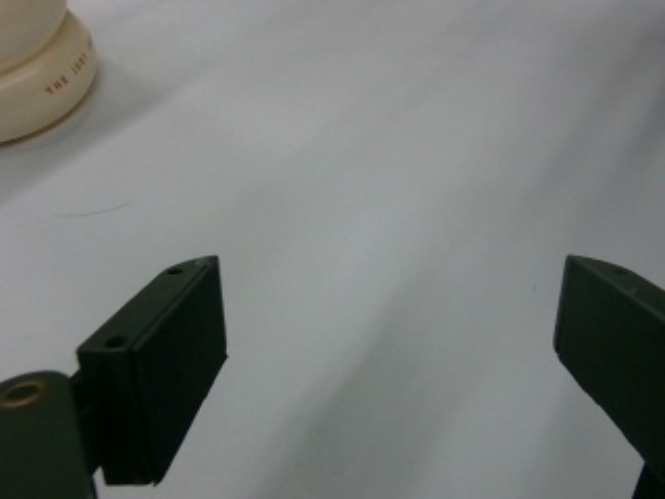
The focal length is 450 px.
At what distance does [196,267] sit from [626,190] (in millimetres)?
212

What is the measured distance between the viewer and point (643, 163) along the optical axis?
22.4 cm

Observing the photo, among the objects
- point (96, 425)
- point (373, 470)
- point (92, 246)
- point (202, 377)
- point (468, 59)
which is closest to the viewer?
point (96, 425)

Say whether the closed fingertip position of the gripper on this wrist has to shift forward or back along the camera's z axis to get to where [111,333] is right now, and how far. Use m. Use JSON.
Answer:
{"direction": "back", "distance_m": 0.043}

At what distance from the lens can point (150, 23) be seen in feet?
0.95

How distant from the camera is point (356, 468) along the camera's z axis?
0.14 metres

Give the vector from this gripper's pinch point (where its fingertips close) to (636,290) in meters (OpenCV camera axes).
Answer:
(0.039, 0.000, -0.035)

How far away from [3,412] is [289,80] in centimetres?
23.1

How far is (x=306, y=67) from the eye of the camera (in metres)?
0.27

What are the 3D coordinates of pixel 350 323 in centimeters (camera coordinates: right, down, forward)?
(0.7, 2.8, 17.0)

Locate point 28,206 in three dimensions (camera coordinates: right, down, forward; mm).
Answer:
(-132, -18, 201)

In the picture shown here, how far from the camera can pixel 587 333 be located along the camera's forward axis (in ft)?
0.29

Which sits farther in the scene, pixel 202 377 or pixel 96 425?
pixel 202 377

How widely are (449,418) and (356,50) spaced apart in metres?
0.22

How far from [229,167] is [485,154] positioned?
0.13 meters

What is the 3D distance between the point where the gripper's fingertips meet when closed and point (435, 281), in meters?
0.07

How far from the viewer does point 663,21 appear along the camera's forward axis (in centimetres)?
30.3

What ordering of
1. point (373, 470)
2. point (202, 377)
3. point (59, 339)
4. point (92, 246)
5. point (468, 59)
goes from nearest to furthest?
point (202, 377) < point (373, 470) < point (59, 339) < point (92, 246) < point (468, 59)

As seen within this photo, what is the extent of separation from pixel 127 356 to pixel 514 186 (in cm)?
19.4

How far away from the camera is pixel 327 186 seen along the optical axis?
21.1 centimetres

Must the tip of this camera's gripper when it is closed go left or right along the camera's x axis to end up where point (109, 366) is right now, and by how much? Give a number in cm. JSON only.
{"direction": "left", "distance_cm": 4.8}

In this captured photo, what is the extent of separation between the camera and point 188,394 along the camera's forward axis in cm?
8.2

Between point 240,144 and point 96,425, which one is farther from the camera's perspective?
point 240,144

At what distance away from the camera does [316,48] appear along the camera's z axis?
0.28 metres

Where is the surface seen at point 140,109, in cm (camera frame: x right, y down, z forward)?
(-10.0, -7.4, 24.1)

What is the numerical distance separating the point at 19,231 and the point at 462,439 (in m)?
0.19

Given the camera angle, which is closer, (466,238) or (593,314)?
(593,314)
